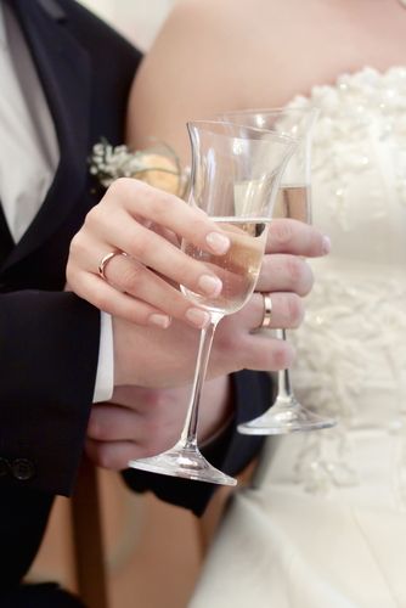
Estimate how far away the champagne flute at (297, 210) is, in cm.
113.5
